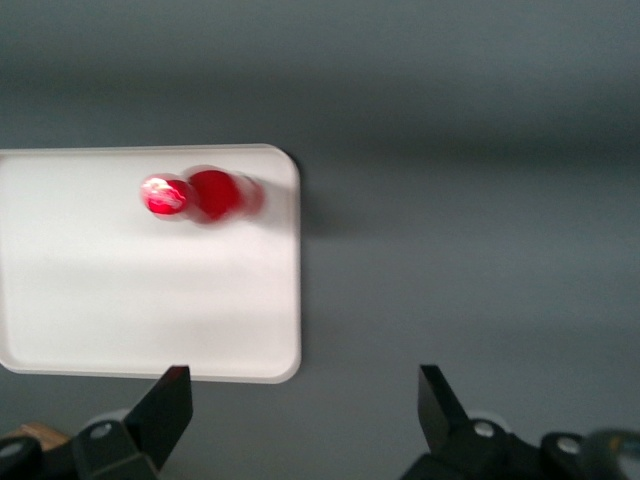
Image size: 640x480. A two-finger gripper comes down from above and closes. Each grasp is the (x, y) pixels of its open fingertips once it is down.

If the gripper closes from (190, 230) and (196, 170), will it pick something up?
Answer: Yes

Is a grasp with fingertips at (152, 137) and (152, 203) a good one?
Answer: No

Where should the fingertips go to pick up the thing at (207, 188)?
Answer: [[191, 234], [194, 165]]

